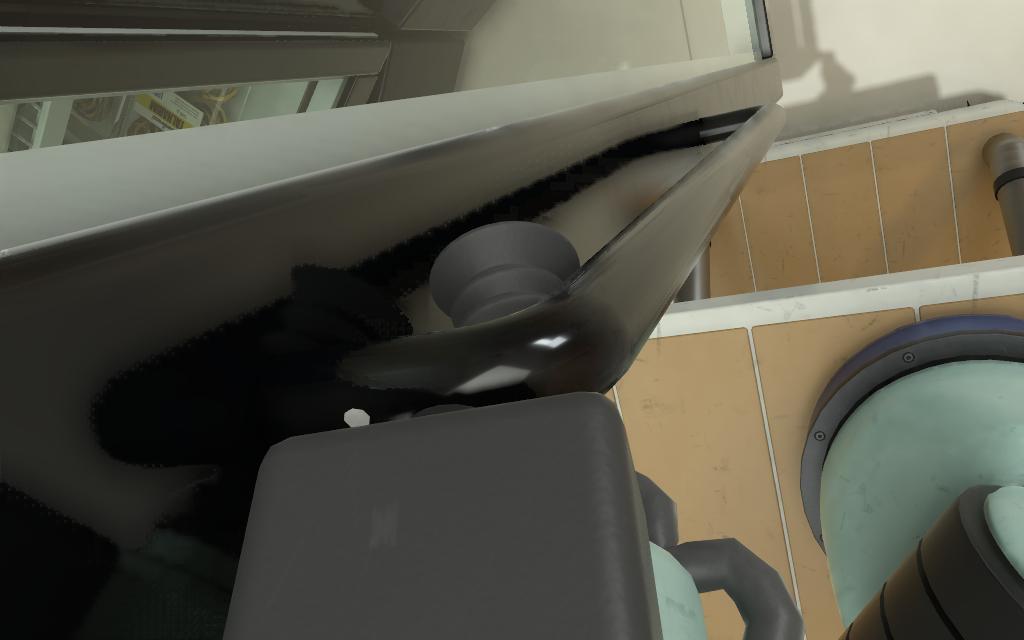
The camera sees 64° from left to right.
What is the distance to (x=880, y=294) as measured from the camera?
17.63 inches

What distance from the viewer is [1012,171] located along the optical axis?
1029 millimetres

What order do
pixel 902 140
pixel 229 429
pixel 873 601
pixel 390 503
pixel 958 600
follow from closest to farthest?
pixel 390 503, pixel 229 429, pixel 958 600, pixel 873 601, pixel 902 140

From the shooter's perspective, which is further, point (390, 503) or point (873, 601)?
point (873, 601)

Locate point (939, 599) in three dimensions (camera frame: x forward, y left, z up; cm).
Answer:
(27.0, -14.1, -9.2)

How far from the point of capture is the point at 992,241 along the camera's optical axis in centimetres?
115.9

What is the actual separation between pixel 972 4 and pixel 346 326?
1367 mm

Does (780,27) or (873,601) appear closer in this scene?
(873,601)

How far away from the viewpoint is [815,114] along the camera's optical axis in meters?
1.319

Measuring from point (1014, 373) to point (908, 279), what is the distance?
85 mm

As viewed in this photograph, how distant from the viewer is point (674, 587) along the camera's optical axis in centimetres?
8.6

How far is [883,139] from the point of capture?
3.836 feet

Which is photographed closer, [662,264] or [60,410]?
[60,410]

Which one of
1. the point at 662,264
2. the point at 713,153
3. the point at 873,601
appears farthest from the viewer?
the point at 873,601

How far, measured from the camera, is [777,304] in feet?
1.539

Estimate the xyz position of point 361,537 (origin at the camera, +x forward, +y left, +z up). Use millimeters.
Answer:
(62, 11, -17)

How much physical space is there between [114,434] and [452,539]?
41 millimetres

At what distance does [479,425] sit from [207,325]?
0.044 meters

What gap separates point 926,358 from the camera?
0.410 m

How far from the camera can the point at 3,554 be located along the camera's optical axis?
0.230 feet

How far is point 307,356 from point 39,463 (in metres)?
0.034

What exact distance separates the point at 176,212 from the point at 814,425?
403 millimetres

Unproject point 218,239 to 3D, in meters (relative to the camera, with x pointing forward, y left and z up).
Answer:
(0.099, 0.035, 0.010)
